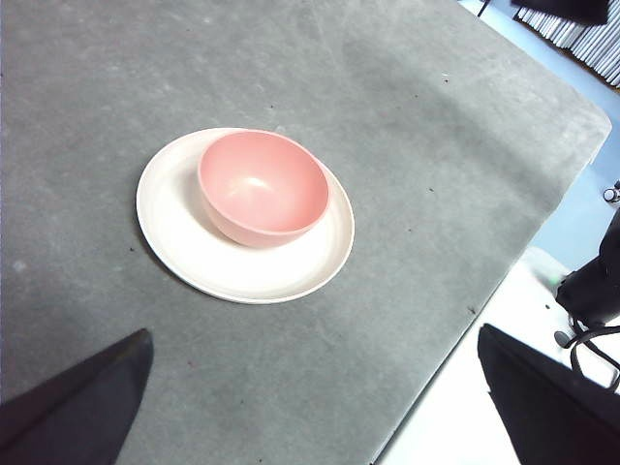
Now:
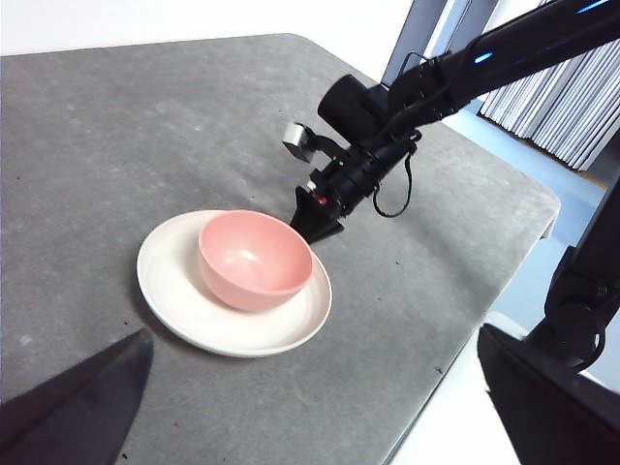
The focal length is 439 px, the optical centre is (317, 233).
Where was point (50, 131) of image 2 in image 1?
[38, 19]
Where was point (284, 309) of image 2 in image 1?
[306, 239]
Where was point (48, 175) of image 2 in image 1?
[37, 73]
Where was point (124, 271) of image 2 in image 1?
[127, 190]
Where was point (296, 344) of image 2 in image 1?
[321, 280]
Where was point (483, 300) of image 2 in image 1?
[523, 234]
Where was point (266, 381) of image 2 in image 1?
[287, 318]
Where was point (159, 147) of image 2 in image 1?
[163, 42]
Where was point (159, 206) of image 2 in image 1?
[165, 114]
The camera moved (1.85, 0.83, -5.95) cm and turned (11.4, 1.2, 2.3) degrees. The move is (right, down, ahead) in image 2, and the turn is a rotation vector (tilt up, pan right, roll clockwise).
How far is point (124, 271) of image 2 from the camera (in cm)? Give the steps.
In image 1: (127, 190)
Lens distortion: small
Corrected for the turn = (127, 190) rotated by (-11.4, -1.2, -2.3) degrees = (116, 286)
Disparity in y = 286 - 271 = 15 px
Pixels from centre = 286 - 233 = 53 px
Depth = (focal length * move down - pixels from centre * move ahead) / disparity = (439 * 0.83 - 53 * (-5.95)) / 15 = (364.37 - (-315.35)) / 15 = 679.72 / 15 = 45.3 cm
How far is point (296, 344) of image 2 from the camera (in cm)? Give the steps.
In image 1: (321, 280)
Lens distortion: small
Corrected for the turn = (321, 280) rotated by (-11.4, -1.2, -2.3) degrees = (316, 371)
Disparity in y = 371 - 344 = 27 px
Pixels from centre = 371 - 233 = 138 px
Depth = (focal length * move down - pixels from centre * move ahead) / disparity = (439 * 0.83 - 138 * (-5.95)) / 27 = (364.37 - (-821.1)) / 27 = 1185.47 / 27 = 43.9 cm
